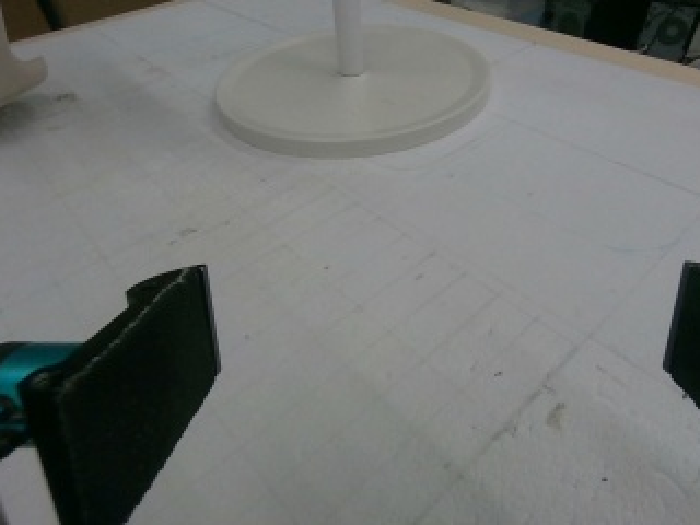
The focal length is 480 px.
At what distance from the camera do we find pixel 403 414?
169 mm

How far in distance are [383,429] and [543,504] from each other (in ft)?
0.183

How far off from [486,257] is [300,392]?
10.6cm

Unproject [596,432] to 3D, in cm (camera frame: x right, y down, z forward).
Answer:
(8.4, 5.8, 15.5)

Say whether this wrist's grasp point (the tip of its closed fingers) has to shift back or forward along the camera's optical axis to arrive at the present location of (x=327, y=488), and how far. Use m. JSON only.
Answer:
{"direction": "forward", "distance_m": 0.043}

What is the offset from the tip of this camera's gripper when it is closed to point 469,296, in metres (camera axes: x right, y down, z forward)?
(0.035, 0.008, 0.095)

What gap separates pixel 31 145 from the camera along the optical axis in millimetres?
352

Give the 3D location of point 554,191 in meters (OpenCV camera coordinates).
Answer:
(0.113, -0.039, 0.253)

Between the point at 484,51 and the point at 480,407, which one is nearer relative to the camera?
the point at 480,407

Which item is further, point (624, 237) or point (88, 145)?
point (88, 145)

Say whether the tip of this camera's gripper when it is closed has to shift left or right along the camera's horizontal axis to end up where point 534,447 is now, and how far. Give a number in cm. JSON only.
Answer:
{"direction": "right", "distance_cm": 4.4}

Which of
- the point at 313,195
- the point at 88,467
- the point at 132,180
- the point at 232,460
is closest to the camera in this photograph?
the point at 88,467

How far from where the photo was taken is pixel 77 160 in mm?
331

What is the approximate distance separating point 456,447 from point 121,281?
17.5 cm

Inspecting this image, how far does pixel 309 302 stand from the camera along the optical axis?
0.214 meters

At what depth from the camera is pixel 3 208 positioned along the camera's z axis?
297 millimetres

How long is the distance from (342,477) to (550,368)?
0.282ft

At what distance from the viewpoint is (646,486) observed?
0.140 meters

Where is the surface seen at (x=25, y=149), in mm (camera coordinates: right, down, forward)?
(-225, -78, 348)

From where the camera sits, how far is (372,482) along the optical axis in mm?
153

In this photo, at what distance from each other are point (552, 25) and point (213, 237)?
149.6 cm

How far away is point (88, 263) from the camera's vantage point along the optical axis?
0.826 feet

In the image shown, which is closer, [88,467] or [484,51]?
[88,467]

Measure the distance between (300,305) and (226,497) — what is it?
8.3cm

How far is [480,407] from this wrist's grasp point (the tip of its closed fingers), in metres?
0.078

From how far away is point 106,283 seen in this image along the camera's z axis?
0.239 meters

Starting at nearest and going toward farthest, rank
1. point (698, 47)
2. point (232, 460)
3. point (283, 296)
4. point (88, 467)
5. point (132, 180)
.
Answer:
point (88, 467), point (232, 460), point (283, 296), point (132, 180), point (698, 47)
